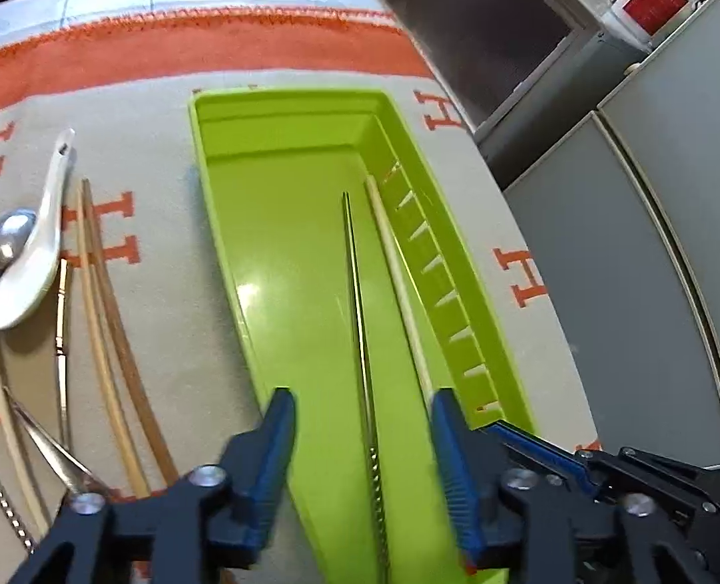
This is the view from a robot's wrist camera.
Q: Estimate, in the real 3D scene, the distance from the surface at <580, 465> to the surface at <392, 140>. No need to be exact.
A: 20 centimeters
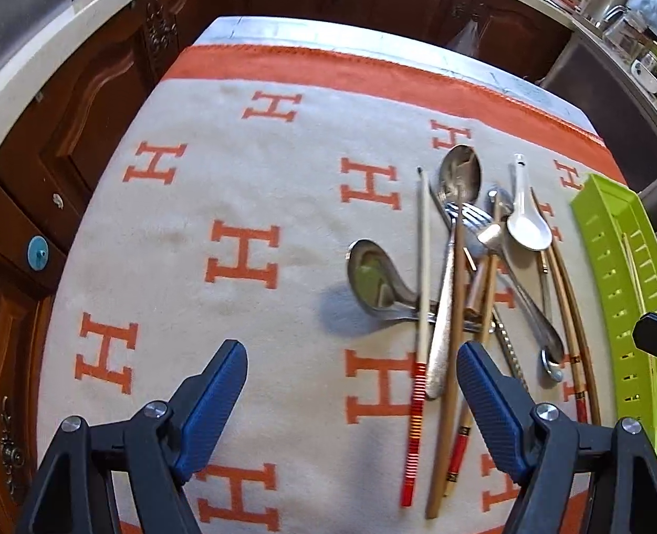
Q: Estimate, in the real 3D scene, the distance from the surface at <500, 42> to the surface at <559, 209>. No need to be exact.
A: 87 centimeters
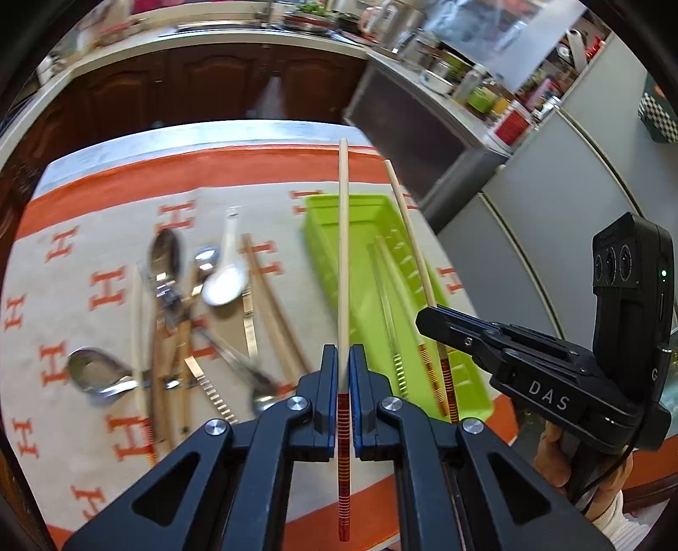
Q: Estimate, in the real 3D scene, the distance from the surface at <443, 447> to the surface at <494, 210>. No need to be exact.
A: 67 centimeters
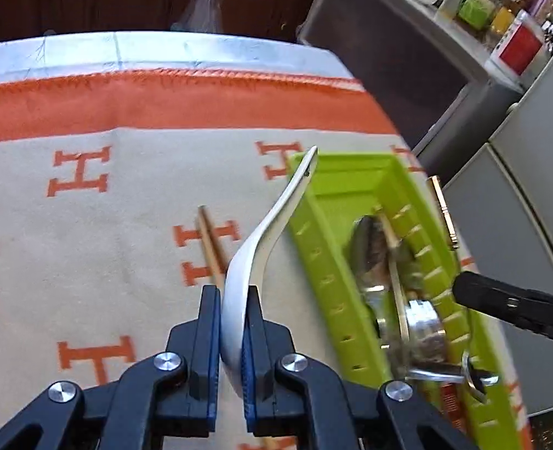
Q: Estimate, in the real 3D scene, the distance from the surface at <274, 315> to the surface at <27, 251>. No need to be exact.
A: 17 centimeters
